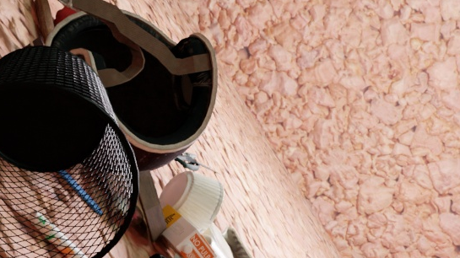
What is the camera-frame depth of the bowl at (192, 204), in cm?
126.2
